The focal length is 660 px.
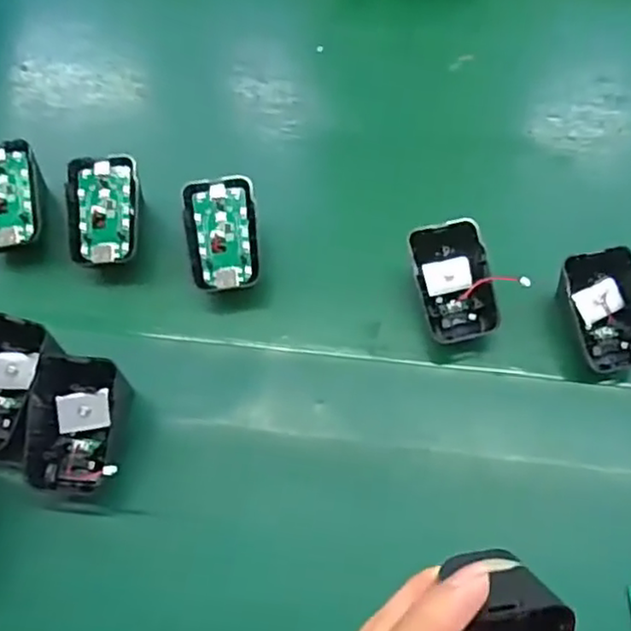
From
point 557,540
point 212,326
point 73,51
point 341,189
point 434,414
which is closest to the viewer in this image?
point 557,540

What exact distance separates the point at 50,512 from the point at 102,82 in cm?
32.8

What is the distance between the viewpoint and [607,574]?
0.32 metres

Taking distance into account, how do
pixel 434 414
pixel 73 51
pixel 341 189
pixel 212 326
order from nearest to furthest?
pixel 434 414, pixel 212 326, pixel 73 51, pixel 341 189

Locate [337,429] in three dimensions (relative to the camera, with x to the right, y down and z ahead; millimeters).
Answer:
(14, 64, 367)

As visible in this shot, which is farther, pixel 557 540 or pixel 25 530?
pixel 25 530

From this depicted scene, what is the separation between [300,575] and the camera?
0.35m

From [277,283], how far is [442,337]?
1.349 ft

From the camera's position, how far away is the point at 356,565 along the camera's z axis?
346 millimetres

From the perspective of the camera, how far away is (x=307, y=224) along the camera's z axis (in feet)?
2.52

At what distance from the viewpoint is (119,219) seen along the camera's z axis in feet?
1.41

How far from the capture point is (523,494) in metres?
0.34

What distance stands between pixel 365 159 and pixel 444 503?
19.66 inches

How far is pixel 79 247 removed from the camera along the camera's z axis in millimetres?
426

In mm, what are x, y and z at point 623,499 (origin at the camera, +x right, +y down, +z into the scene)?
(162, 96, 327)

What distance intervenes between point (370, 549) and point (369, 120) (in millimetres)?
521

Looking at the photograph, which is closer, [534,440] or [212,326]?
[534,440]

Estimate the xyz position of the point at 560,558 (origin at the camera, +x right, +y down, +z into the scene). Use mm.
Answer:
(127, 126, 325)

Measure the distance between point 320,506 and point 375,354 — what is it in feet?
0.30

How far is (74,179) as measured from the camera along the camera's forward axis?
1.428ft

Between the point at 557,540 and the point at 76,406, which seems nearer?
the point at 557,540

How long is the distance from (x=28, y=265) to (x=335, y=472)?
255 millimetres

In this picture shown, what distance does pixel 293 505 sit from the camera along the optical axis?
36.0cm
